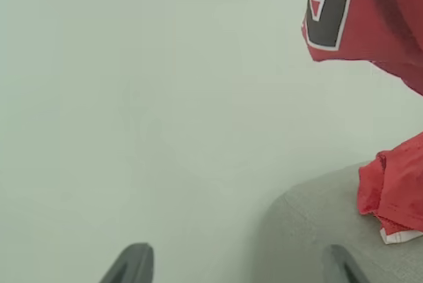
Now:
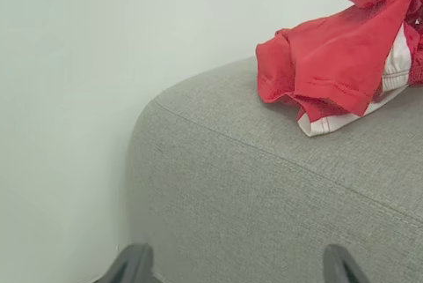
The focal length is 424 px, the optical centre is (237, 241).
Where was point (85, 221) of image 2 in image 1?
[219, 274]
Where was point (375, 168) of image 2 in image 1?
out of view
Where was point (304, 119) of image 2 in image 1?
[384, 230]
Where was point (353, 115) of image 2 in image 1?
[422, 232]
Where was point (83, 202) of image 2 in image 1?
[221, 260]
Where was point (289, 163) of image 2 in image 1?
[367, 262]
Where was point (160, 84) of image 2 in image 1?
[288, 181]
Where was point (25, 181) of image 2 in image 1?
[186, 243]
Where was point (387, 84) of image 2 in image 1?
out of view
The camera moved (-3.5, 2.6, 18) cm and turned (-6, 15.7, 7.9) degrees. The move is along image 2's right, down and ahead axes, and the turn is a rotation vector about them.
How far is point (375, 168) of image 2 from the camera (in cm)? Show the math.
In image 1: out of view, so can't triangulate
Depth ~ 35.0 cm
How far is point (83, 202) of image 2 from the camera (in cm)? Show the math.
In image 1: (221, 260)
Lens distortion: small
Without the rotation = (221, 260) rotated by (6, -15.7, -7.9) degrees = (100, 226)
Parallax in y = 226 - 202 = 24 px
Pixels from centre = 226 - 241 = -15 px
Depth = (focal length * move down - pixels from centre * move ahead) / parallax = (424 * 2.6 - (-15) * 18) / 24 = (1102.4 - (-270)) / 24 = 1372.4 / 24 = 57.2 cm
